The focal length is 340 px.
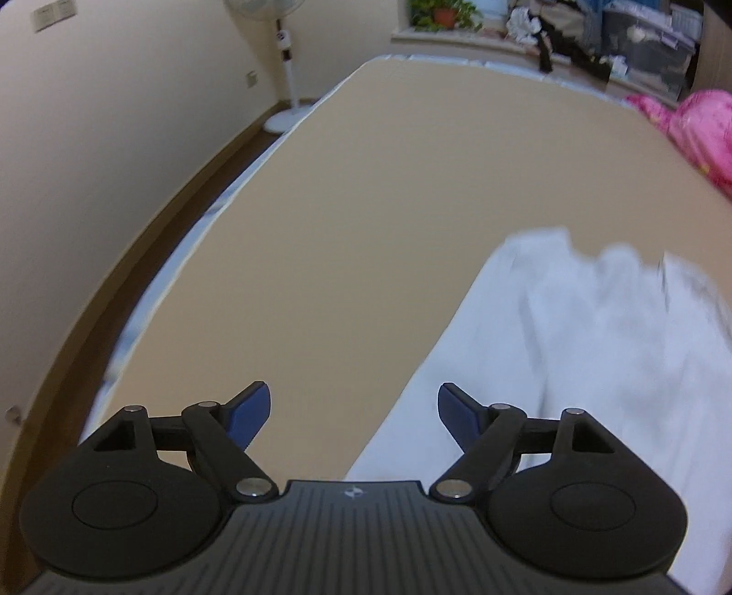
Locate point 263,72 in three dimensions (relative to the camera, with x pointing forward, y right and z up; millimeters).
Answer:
(1563, -540, 1343)

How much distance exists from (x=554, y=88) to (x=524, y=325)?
1.14 meters

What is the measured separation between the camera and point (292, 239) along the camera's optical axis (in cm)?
40.4

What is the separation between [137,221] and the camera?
42.95 inches

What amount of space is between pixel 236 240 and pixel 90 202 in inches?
36.22

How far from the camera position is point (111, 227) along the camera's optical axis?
3.185ft

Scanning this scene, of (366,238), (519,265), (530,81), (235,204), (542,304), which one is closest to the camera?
(542,304)

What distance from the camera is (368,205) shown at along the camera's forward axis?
1.430 feet

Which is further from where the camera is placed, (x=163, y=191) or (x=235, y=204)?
(x=163, y=191)

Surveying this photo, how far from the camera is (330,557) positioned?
4.3 cm

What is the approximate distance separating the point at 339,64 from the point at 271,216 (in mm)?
1688

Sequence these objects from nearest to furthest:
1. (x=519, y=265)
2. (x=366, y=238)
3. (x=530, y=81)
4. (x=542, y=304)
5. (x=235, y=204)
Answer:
(x=542, y=304), (x=519, y=265), (x=366, y=238), (x=235, y=204), (x=530, y=81)

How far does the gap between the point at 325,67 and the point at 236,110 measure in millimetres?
577

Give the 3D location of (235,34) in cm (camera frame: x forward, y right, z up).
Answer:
(124.7, -62.9, 140.3)

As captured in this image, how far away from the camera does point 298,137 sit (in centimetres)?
60.2

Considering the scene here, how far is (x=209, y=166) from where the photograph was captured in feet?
4.61

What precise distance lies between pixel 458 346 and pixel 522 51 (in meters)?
1.88

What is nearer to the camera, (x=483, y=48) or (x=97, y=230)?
(x=97, y=230)

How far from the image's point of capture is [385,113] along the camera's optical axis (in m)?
0.65

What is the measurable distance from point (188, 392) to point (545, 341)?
0.33 metres

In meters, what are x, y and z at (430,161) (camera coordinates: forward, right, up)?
(0.505, 0.118, 0.233)

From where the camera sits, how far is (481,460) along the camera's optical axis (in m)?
0.07

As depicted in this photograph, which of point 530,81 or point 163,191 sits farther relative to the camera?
point 163,191
